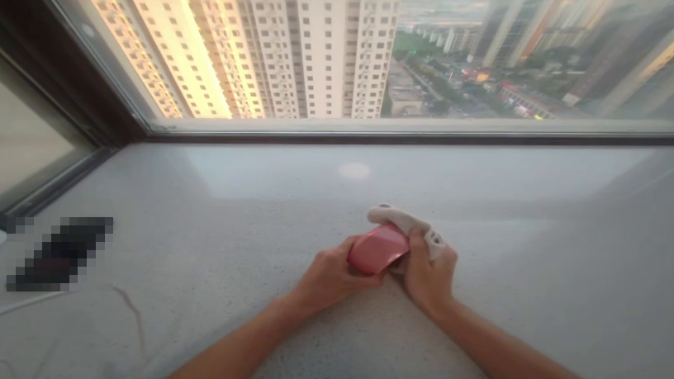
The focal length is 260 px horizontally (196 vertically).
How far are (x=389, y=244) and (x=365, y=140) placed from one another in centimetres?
51.4

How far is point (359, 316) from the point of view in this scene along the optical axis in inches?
13.05

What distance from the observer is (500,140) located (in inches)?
29.06

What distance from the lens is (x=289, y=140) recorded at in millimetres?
767

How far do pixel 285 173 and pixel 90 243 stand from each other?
41.4 cm

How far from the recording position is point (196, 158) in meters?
0.681

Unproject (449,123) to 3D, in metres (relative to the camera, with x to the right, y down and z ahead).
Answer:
(0.340, -0.260, 0.803)

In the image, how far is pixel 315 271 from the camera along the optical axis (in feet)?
1.044

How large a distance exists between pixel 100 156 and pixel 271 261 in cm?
63.2

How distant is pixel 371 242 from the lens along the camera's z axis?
335 millimetres

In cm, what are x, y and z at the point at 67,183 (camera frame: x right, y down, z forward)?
(-60.6, -1.6, 56.4)

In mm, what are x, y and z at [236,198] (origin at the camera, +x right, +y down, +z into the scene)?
(-218, 27, 550)

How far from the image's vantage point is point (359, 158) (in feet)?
2.244

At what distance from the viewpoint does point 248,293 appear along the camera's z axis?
359mm

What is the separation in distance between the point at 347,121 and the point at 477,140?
1.233 feet

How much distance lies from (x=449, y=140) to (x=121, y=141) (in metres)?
0.908

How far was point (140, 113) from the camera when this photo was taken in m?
0.701

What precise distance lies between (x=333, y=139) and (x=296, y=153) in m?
0.138
